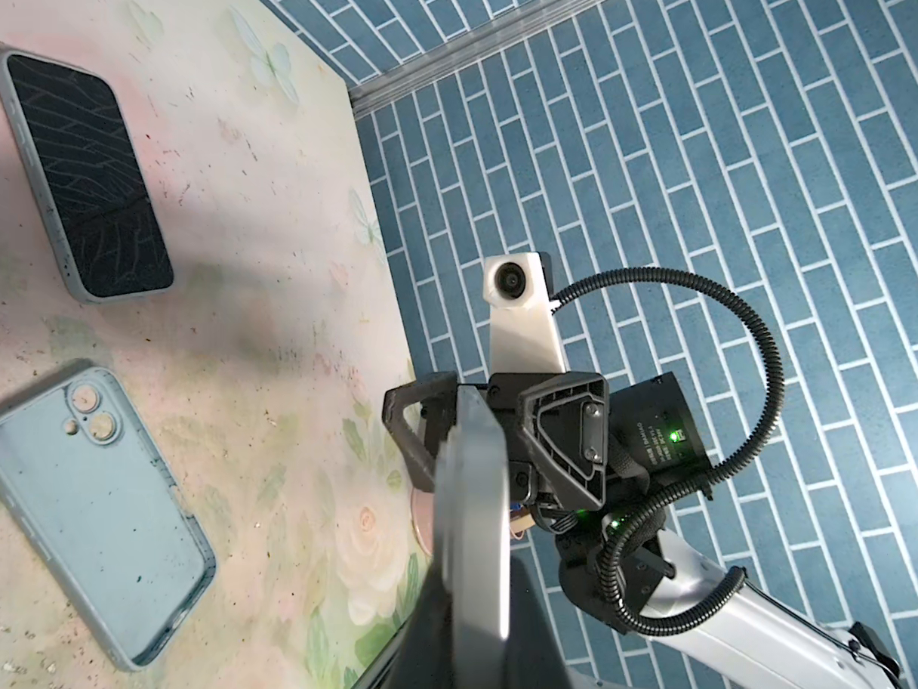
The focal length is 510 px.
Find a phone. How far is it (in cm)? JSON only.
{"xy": [92, 196], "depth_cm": 32.8}
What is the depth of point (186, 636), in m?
0.313
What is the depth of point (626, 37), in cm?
76.2
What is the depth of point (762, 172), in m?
0.691
